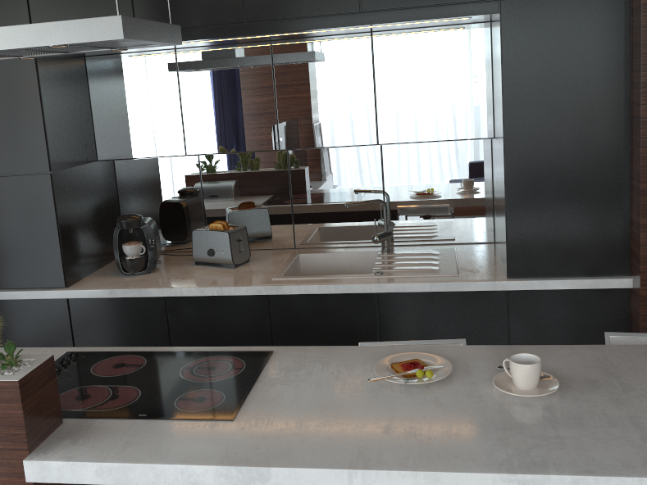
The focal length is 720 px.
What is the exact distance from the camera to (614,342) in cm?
250

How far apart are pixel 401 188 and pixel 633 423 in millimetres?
2098

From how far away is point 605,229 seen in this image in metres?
3.02

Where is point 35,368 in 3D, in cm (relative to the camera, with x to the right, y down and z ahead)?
(-76, 33, 192)

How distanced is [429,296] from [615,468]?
1574 millimetres

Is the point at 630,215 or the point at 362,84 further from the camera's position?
the point at 362,84

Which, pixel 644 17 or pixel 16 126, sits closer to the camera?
pixel 644 17

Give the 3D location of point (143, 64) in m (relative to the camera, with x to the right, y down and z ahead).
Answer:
(-0.92, -0.91, 3.64)

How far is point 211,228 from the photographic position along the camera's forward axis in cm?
367

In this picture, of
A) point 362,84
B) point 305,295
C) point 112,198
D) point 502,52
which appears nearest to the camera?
point 502,52

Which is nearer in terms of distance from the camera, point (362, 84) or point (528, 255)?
point (528, 255)

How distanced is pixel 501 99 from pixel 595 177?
50 cm

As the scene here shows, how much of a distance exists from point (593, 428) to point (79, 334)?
2.49 metres

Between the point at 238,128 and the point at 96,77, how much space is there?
80 cm

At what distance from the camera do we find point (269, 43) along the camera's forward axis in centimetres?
352

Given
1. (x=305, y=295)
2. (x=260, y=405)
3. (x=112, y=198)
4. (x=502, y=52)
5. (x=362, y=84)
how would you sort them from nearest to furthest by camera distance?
(x=260, y=405)
(x=502, y=52)
(x=305, y=295)
(x=362, y=84)
(x=112, y=198)

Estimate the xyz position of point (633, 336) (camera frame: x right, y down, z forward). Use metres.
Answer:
(1.04, 0.31, 2.49)

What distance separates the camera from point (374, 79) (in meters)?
3.49

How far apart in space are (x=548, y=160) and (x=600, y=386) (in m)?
1.19

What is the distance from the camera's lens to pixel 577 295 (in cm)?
310

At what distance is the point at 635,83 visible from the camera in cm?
281

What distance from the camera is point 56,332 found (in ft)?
11.6

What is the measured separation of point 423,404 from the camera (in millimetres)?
2026
